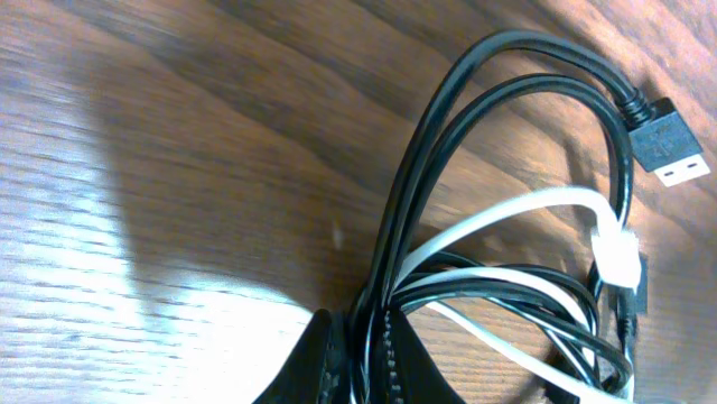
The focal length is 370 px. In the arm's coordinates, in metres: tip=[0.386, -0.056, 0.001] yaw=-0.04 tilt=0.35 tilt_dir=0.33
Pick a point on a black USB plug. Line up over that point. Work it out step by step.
Black USB plug: at (666, 145)
Where the gripper would land: (345, 306)
Error right in the image ≈ 0.098 m
Error up in the image ≈ 0.045 m
Image right, in the arm's axes = (cos(yaw), sin(yaw)) = (cos(-0.04), sin(-0.04)) = (0.999, -0.040)
Image up, in the arm's axes = (-sin(yaw), cos(yaw)) = (0.040, 0.999)
Move = error right × image right + error up × image up = 0.098 × (0.999, -0.040) + 0.045 × (0.040, 0.999) = (0.100, 0.041) m
New position = tip + move = (0.386, -0.056) + (0.100, 0.041) = (0.486, -0.015) m
Length of the move = √(0.100² + 0.041²) = 0.108 m
Already lined up (within 0.02 m)? 0.108 ≥ 0.02, so no
